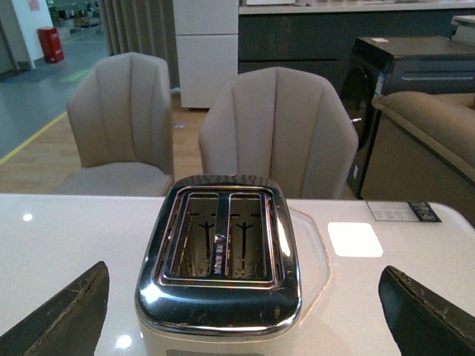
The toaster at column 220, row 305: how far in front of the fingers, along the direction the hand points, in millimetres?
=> 124 millimetres.
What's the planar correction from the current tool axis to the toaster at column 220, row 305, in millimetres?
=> Left by 5 millimetres, down by 148 millimetres.
